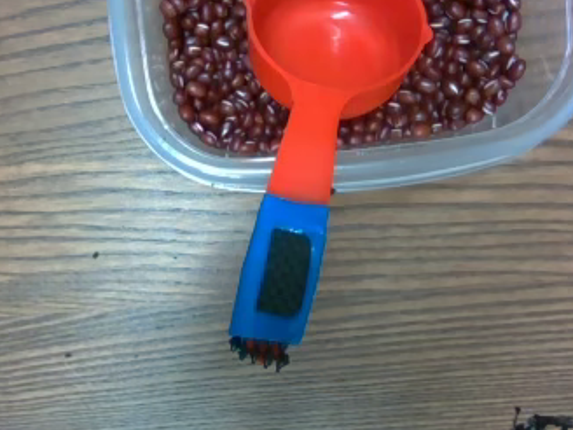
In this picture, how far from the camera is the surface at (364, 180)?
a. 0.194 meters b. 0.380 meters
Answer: a.
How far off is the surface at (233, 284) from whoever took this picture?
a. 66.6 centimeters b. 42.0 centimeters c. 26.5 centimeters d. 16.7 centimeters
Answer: c.
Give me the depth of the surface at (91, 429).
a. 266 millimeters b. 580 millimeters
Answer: a.
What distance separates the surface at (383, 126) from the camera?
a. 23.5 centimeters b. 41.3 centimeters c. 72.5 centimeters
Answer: a.
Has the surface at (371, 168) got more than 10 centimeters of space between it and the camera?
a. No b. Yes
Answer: b.
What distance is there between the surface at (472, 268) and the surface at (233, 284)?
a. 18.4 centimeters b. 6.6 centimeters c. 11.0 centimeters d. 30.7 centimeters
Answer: c.
